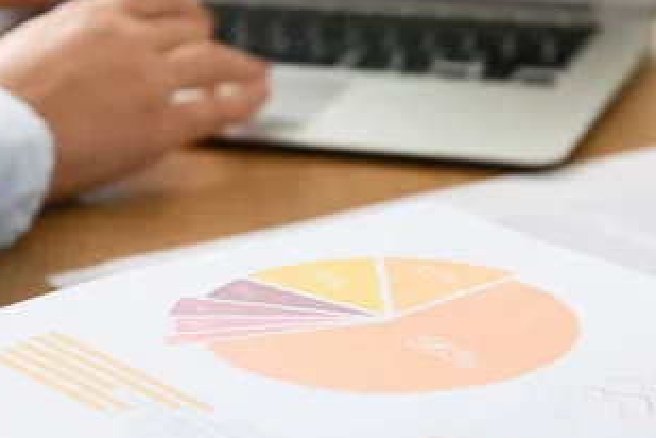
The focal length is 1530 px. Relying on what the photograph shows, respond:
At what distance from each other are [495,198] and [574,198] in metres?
0.03

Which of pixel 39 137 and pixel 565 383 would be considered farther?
pixel 39 137

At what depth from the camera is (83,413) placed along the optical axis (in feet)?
1.35

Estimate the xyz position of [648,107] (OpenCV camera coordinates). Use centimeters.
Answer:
(17, -6, 84)

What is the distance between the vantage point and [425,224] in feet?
1.83

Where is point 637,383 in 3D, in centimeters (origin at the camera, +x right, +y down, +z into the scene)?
(9, 5, 43)

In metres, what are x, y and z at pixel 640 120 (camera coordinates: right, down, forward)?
(0.16, -0.05, 0.81)

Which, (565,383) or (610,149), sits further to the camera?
(610,149)

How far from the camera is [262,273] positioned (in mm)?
513

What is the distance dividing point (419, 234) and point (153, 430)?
0.56 feet

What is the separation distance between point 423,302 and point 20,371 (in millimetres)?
130

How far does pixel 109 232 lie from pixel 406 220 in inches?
7.1

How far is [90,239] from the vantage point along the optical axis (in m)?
0.68

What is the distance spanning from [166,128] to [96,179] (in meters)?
0.04

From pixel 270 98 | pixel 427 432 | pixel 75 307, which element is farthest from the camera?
pixel 270 98

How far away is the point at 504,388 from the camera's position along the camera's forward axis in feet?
1.40

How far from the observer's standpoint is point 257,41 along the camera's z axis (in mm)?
898

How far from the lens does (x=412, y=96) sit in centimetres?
81

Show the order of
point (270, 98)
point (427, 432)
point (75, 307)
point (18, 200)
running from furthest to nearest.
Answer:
point (270, 98), point (18, 200), point (75, 307), point (427, 432)

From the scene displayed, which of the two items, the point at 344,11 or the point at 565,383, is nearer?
the point at 565,383

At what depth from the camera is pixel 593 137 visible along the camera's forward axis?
2.58 feet

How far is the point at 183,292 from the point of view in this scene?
0.50 metres

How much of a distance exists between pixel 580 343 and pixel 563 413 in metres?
0.05
